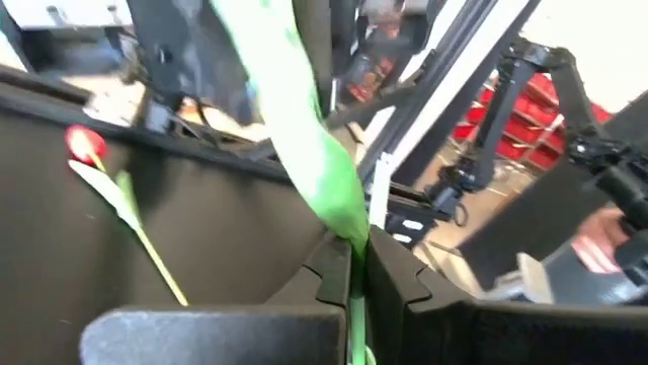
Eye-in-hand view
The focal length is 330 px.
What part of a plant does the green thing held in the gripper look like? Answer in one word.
Leaf
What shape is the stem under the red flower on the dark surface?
It is long, thin and nearly straight.
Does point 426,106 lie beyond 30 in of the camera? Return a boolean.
False
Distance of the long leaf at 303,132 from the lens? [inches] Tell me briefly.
About 3.5 in from the camera.
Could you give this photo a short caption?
Robot gripper at work near a red flower
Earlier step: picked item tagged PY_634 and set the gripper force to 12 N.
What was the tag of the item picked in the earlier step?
The item picked earlier was tagged PY_634.
